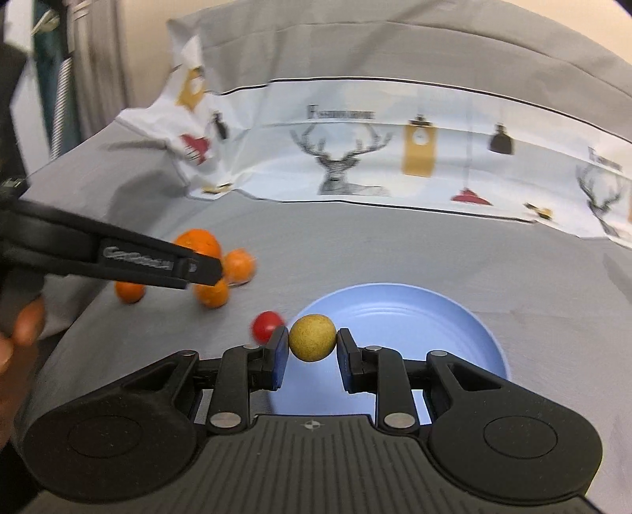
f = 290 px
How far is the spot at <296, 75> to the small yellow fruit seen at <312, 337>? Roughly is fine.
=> 54 cm
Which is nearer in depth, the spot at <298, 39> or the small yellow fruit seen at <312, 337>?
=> the small yellow fruit seen at <312, 337>
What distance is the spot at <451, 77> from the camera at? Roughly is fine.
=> 43 cm
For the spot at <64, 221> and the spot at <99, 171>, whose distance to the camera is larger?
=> the spot at <99, 171>
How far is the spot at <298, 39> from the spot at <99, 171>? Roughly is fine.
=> 44 cm
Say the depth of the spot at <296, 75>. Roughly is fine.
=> 49 cm
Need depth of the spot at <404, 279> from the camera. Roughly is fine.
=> 33 cm
